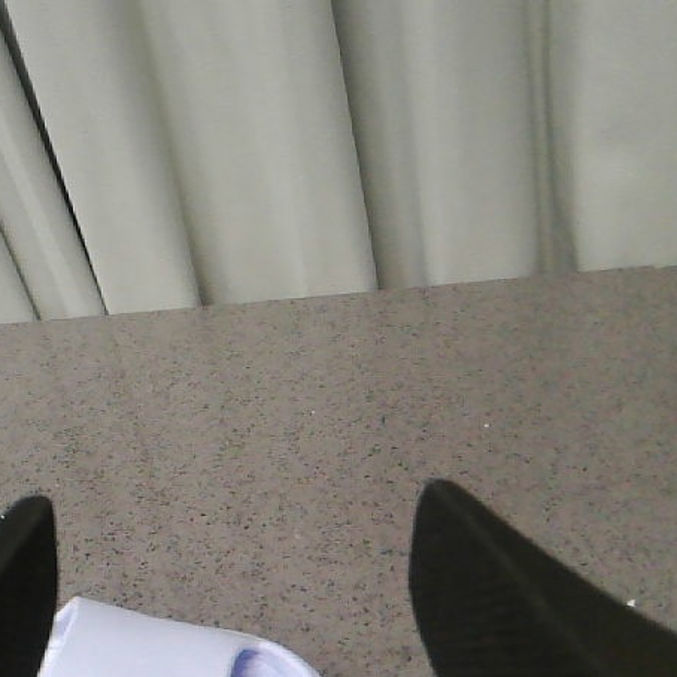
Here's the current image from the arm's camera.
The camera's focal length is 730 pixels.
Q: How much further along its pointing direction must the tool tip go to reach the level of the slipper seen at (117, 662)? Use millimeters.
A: About 149 millimeters, forward only.
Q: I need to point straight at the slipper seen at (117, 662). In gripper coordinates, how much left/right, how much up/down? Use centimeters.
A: It's 5.0 centimeters to the left and 16.8 centimeters down in the gripper's frame.
